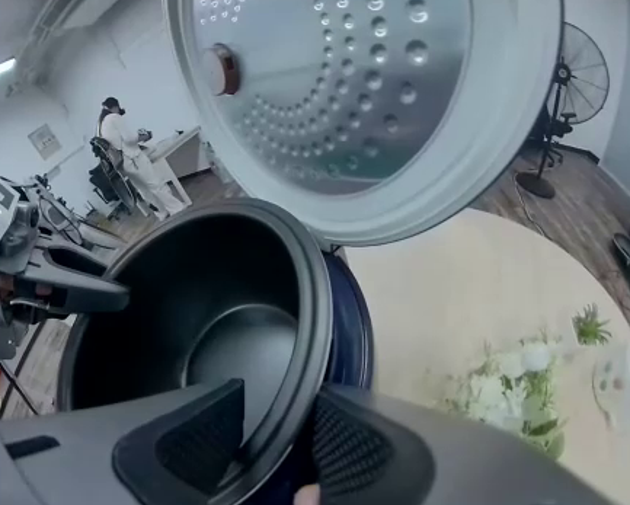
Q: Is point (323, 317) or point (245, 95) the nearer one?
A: point (323, 317)
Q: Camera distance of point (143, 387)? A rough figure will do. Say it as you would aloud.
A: twelve centimetres
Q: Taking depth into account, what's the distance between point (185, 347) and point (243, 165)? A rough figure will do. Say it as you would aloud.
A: eighteen centimetres
